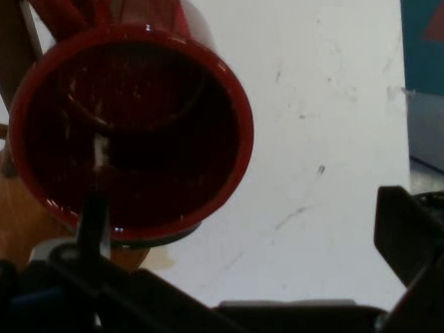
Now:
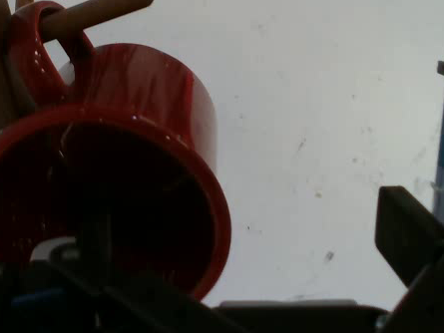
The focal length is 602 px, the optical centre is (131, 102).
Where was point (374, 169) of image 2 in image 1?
[348, 86]
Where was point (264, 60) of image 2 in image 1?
[231, 3]
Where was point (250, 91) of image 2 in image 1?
[223, 33]
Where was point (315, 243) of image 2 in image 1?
[307, 160]
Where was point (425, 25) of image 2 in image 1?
out of view
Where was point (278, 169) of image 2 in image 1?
[262, 100]
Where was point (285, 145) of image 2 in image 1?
[264, 76]
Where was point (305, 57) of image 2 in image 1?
out of view
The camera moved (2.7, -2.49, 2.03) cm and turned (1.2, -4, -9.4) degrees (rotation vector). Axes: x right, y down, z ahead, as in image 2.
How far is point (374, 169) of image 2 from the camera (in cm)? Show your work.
Same point in image 1: (348, 86)
Lens distortion: small
Without the rotation = (348, 86) rotated by (-1.2, 4, 9.4) degrees = (395, 138)
Disparity in y = 138 - 169 = -31 px
Pixels from centre = 138 - 102 = 36 px
Depth = (focal length * move down - pixels from centre * move ahead) / disparity = (602 * (-2.49) - 36 * 2.03) / (-31) = (-1498.98 - 73.08) / (-31) = -1572.06 / (-31) = 50.7 cm
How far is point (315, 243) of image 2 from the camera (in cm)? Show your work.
Same point in image 1: (307, 160)
Lens distortion: small
Without the rotation = (307, 160) rotated by (-1.2, 4, 9.4) degrees = (341, 206)
Disparity in y = 206 - 243 = -37 px
Pixels from centre = 206 - 102 = 104 px
Depth = (focal length * move down - pixels from centre * move ahead) / disparity = (602 * (-2.49) - 104 * 2.03) / (-37) = (-1498.98 - 211.12) / (-37) = -1710.1 / (-37) = 46.2 cm
